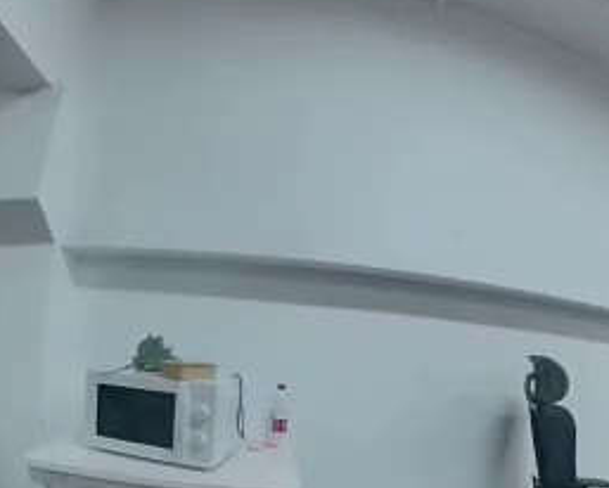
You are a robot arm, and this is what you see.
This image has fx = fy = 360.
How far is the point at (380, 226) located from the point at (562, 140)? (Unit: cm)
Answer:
120.1 centimetres
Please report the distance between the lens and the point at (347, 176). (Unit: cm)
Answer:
152.0 centimetres
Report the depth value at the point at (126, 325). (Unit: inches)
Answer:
55.1 inches
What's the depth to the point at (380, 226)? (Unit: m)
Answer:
1.470 metres
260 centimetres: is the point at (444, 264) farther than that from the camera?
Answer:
nope
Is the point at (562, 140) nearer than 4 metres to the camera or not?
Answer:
yep
